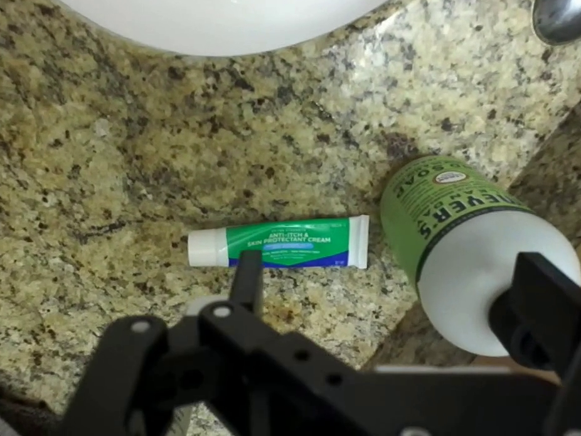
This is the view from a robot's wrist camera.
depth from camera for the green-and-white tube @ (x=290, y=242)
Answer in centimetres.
29.5 centimetres from the camera.
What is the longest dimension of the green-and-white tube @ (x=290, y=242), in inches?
Probably 4.6 inches.
